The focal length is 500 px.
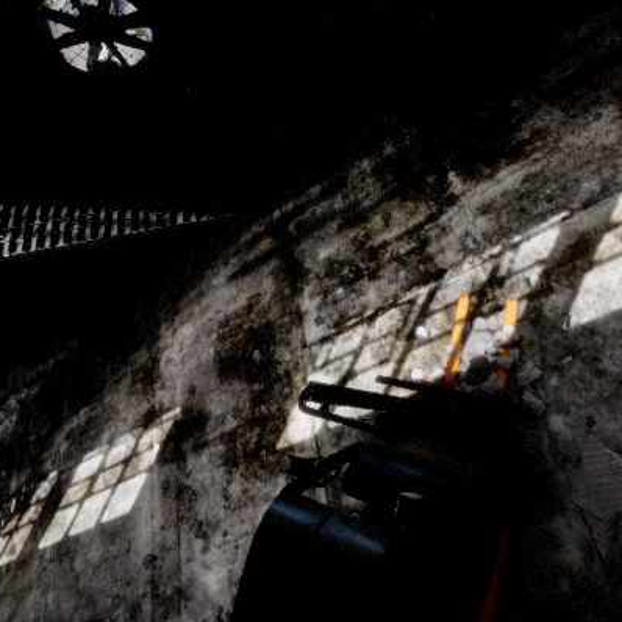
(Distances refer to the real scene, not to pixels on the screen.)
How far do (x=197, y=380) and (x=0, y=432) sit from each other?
6.38m

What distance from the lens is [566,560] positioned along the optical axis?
4539mm

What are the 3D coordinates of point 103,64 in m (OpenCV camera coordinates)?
(-4.33, -5.27, 10.80)

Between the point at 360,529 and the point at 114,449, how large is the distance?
698 centimetres

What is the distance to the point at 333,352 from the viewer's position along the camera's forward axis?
685 cm

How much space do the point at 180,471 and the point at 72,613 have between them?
2.95 meters

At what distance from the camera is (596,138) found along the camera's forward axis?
5.05 metres

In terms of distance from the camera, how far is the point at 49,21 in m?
10.2

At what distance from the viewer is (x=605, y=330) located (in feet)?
15.3

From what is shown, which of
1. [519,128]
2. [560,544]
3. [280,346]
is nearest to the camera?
[560,544]

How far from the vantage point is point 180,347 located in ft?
29.6

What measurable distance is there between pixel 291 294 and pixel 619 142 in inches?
189

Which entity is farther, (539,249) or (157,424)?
(157,424)

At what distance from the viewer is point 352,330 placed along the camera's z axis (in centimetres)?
673

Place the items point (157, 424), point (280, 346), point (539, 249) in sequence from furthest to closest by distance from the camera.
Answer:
1. point (157, 424)
2. point (280, 346)
3. point (539, 249)

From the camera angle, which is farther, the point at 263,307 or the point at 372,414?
the point at 263,307

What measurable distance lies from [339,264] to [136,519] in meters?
5.10

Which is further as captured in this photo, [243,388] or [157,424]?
[157,424]

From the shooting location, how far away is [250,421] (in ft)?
24.8

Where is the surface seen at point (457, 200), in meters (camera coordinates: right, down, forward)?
(1.88, -1.42, 6.09)

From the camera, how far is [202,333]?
876 centimetres

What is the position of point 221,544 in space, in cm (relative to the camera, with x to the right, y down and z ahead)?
(-112, 305, 737)

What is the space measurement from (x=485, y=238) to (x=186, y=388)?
5.40 metres
